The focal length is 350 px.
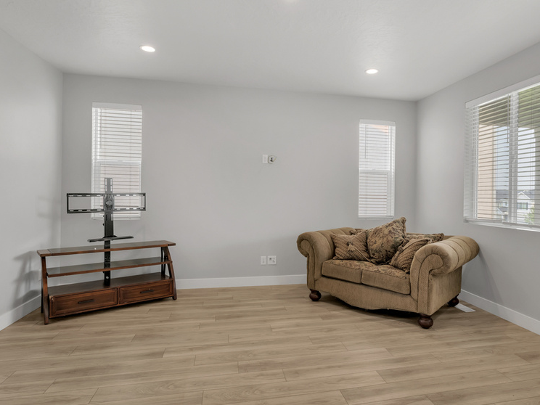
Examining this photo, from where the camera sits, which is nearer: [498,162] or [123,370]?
[123,370]

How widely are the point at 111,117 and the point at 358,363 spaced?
389 centimetres

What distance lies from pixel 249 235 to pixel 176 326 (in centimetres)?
163

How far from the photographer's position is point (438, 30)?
2731mm

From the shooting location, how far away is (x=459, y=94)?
3.92m

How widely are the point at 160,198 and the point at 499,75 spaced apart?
409 cm

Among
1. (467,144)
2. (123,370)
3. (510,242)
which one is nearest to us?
(123,370)

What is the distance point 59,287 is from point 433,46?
4359 mm

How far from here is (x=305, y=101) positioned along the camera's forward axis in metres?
4.71

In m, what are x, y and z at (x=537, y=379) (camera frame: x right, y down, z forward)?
(1.77, 1.17, 2.14)

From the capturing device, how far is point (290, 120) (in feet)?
15.4

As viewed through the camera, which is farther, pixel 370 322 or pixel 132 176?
pixel 132 176

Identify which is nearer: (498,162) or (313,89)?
(498,162)

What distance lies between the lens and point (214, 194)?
4.59m

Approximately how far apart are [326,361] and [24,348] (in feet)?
7.60

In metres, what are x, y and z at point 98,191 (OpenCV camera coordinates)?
(-2.04, -0.13, 4.43)

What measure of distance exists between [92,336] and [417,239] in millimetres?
3152

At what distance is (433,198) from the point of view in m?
4.46

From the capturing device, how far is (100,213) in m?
4.39

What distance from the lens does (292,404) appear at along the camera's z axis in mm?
1994

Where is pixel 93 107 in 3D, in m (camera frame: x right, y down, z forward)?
(-2.08, -1.15, 4.38)

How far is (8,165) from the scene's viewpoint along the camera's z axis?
3.34m

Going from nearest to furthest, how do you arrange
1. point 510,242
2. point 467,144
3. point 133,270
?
point 510,242
point 467,144
point 133,270
